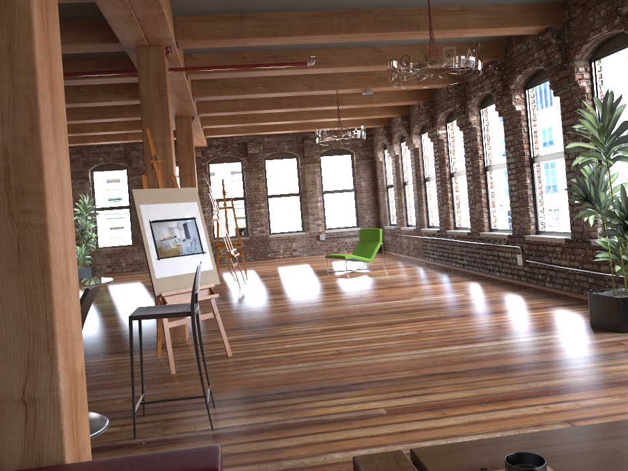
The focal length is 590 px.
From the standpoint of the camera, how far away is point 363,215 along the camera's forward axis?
1583 cm

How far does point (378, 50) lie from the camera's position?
7.83 meters

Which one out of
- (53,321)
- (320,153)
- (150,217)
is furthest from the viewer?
(320,153)

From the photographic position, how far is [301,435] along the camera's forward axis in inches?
134

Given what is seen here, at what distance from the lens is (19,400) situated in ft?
5.72

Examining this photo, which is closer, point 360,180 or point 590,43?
point 590,43

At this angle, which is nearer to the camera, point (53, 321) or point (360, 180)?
point (53, 321)

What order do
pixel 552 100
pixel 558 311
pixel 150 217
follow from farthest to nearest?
pixel 552 100 > pixel 558 311 > pixel 150 217

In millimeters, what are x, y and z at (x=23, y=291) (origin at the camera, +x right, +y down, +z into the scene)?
(-853, 165, 1733)

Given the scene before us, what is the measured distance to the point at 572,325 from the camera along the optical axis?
557cm

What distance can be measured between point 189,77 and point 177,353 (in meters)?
3.78

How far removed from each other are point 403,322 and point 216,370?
2.23 meters

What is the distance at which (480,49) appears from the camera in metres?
4.85

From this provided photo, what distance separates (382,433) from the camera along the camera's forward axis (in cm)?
334

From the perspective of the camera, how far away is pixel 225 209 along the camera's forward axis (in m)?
13.5

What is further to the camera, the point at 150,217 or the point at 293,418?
the point at 150,217

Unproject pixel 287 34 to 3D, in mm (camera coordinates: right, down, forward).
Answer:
(-284, -2142, 6189)

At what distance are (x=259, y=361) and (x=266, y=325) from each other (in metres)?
1.60

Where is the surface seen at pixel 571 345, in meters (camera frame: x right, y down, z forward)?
(2.08, 0.89, 4.87)

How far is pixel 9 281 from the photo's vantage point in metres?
1.73

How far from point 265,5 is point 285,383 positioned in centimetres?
378

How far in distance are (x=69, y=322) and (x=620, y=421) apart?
1.73m

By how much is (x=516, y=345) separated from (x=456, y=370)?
2.89 ft
